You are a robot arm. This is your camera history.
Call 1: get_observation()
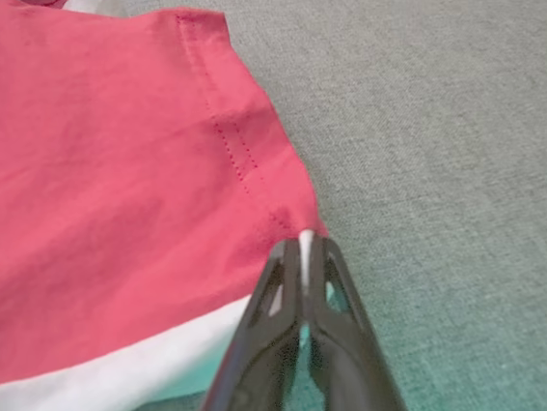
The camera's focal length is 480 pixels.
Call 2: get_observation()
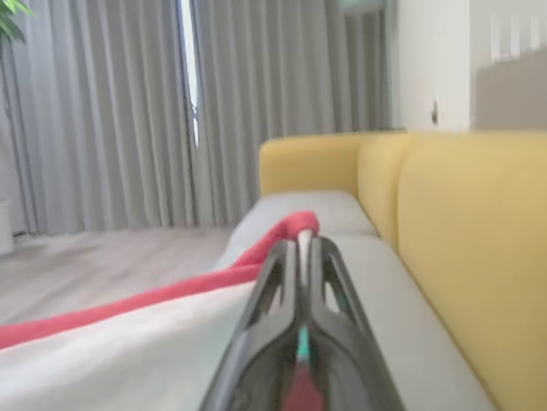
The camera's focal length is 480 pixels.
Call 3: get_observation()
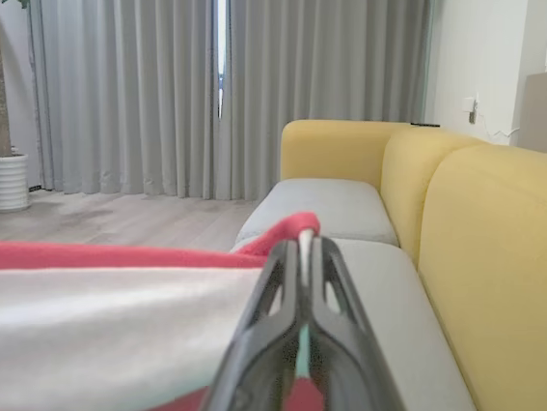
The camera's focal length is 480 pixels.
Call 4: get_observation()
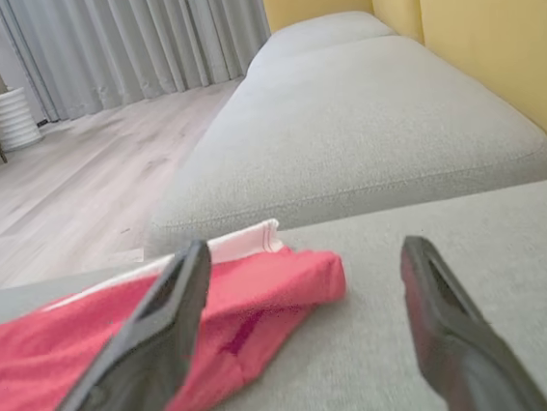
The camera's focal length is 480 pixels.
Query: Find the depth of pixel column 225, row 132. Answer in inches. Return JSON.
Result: {"value_in": 33.3}
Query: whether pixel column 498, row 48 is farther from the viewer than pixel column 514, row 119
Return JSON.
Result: {"value": true}
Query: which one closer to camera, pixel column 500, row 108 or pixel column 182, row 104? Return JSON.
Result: {"value": "pixel column 500, row 108"}
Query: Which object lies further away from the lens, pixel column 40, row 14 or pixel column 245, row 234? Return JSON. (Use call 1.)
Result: {"value": "pixel column 40, row 14"}
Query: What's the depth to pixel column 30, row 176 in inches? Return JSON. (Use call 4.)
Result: {"value_in": 97.3}
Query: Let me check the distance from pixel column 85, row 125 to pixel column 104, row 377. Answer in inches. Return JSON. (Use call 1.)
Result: {"value_in": 3.3}
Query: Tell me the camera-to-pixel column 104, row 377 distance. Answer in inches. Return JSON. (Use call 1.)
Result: {"value_in": 4.1}
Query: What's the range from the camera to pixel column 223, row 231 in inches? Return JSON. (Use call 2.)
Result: {"value_in": 136.9}
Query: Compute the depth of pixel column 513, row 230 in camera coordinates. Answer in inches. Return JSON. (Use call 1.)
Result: {"value_in": 5.4}
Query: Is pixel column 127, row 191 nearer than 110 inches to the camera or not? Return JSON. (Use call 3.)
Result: {"value": false}
